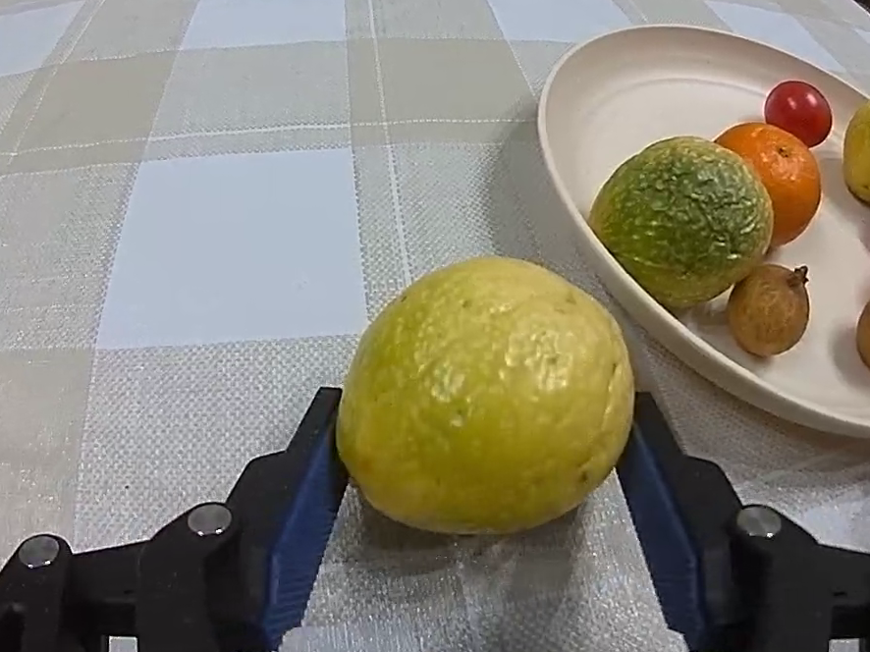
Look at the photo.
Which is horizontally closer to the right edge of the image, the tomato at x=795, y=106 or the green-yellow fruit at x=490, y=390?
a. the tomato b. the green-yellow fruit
a
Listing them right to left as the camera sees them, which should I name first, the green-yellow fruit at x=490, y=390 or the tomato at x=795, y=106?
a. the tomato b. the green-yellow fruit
a
